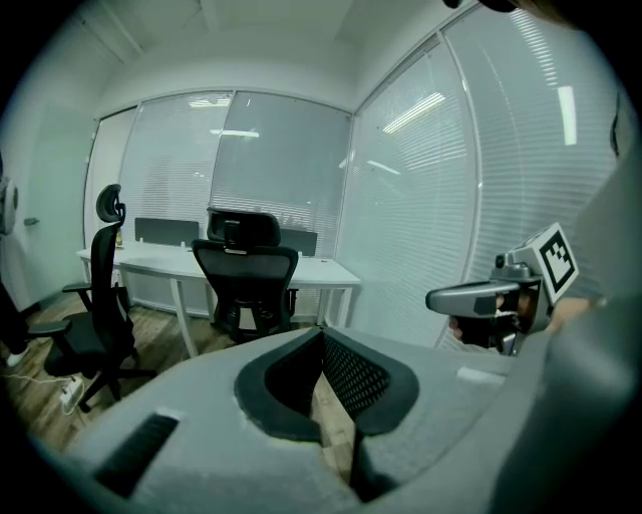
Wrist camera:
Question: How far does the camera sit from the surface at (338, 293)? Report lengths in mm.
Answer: It's roughly 1401 millimetres from the lens.

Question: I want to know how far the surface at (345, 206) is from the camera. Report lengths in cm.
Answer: 139.6 centimetres, roughly.

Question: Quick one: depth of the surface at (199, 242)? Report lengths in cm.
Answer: 58.5 centimetres from the camera.

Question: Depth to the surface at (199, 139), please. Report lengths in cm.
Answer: Maybe 98.0 centimetres.

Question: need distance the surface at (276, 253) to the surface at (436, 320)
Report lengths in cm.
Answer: It's about 74.2 centimetres.

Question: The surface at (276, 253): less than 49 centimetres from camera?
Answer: No

